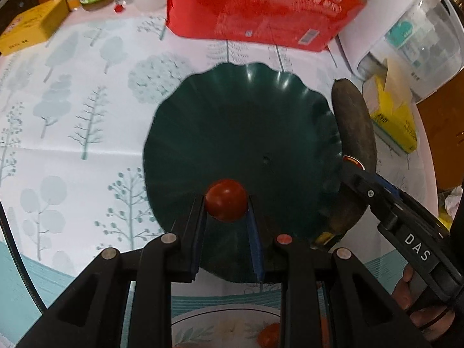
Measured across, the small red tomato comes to 0.024 metres.
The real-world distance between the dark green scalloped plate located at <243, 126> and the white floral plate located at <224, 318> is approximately 0.210 metres.
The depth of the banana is 0.127 metres.
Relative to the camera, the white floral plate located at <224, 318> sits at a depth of 0.150 metres.
